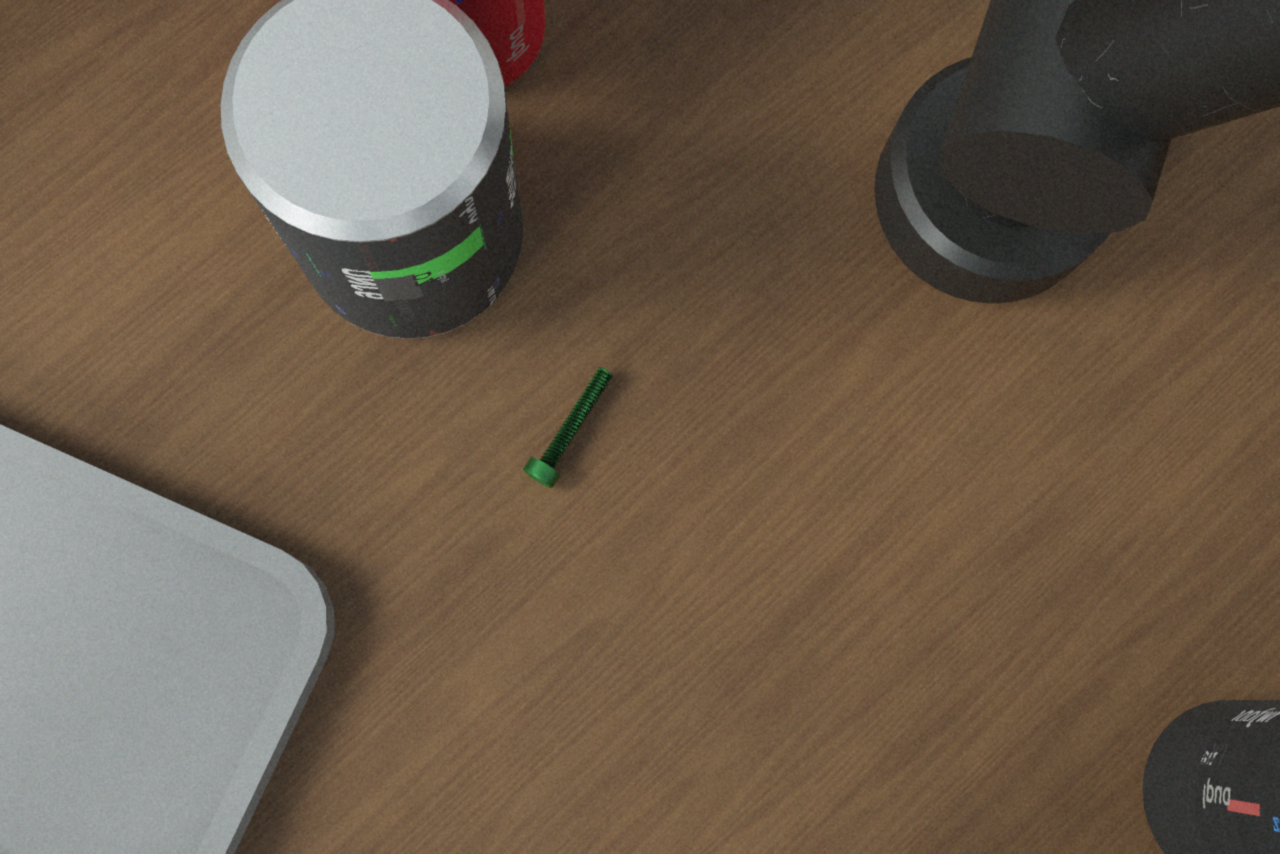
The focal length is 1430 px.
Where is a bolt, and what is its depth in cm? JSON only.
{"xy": [567, 431], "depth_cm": 45.9}
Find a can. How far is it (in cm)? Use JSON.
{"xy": [380, 157], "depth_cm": 36.6}
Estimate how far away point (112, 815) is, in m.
0.437
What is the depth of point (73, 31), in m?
0.486
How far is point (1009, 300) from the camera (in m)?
0.474
